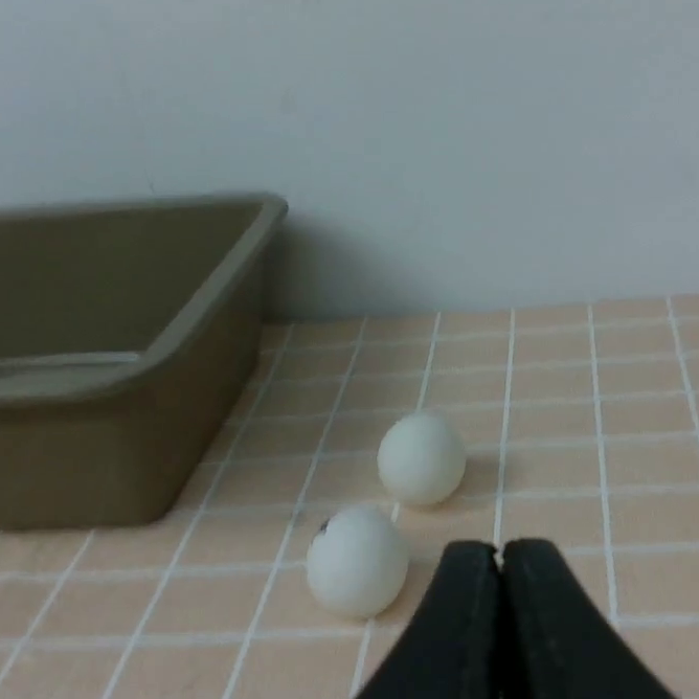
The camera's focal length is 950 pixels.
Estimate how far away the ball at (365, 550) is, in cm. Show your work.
True span ≈ 4.2 cm
Opposite edges: (326, 610), (388, 517)
Span in pixels = √((388 − 326)² + (610 − 517)²) = 112 px
Depth = focal length × true span / span in pixels = 950 × 4.2 / 112 = 35.6 cm
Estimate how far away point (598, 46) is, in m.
0.532
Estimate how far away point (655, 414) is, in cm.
48.4
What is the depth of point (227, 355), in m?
0.509
